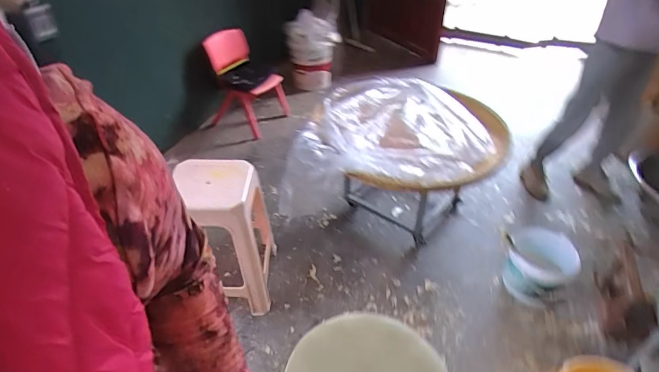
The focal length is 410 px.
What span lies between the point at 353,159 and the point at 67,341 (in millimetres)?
1300

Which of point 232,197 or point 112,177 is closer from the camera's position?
point 112,177

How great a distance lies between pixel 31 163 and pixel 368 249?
1599 mm

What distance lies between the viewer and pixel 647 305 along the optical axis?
1.149m

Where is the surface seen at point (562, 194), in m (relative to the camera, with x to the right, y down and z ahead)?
(1.024, 0.037, 1.813)

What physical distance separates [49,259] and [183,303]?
0.274 m

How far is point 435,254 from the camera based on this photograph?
1.679 metres

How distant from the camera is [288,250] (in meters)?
1.760

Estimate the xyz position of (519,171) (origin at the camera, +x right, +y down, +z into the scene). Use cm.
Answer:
(88.0, -6.8, 190.4)

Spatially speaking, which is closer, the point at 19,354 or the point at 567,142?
the point at 19,354

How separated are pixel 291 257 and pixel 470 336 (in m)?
0.726

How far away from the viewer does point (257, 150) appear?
2.461 m

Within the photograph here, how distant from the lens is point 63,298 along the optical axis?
162 millimetres

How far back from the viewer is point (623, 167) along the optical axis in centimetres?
188.7

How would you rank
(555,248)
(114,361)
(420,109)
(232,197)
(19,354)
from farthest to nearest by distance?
(420,109) > (555,248) > (232,197) > (114,361) > (19,354)

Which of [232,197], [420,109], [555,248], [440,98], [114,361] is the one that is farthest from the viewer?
[440,98]

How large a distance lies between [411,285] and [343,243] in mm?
335

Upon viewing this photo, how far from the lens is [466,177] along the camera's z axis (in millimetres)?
1368

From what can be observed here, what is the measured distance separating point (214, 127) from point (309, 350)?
6.767 ft

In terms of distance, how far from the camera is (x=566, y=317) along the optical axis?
1.474 metres

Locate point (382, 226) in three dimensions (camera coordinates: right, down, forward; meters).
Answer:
(0.227, 0.171, 1.755)

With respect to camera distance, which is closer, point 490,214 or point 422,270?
point 422,270

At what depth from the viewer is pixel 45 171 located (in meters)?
0.156
